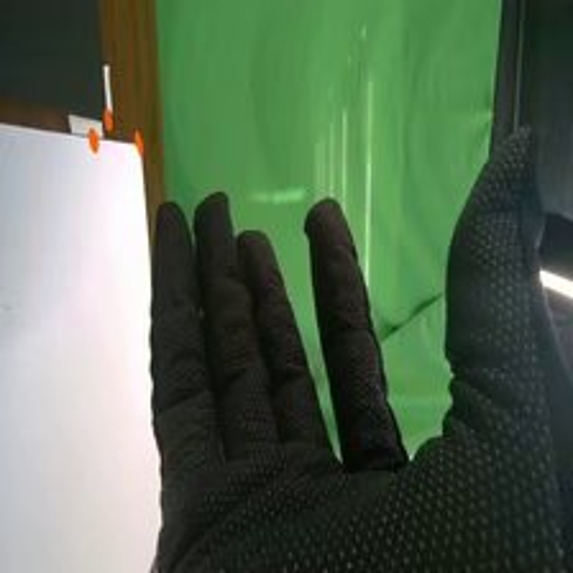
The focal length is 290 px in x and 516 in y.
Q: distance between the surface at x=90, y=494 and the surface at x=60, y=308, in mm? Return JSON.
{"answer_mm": 100}
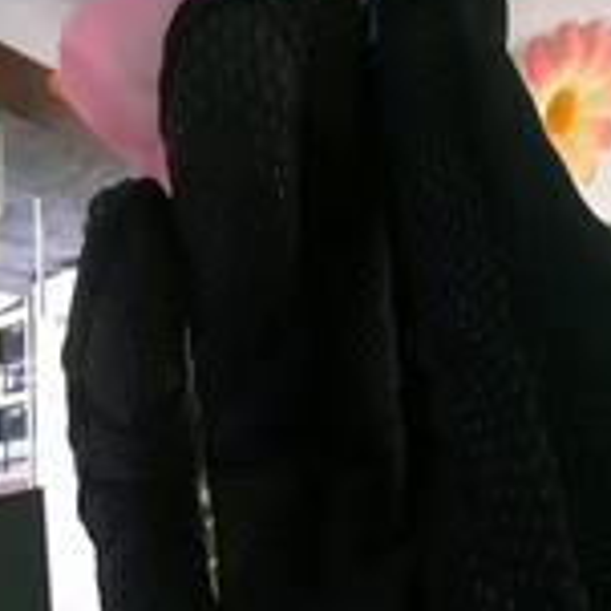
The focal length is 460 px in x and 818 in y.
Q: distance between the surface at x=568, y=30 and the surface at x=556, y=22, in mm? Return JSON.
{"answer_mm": 4}
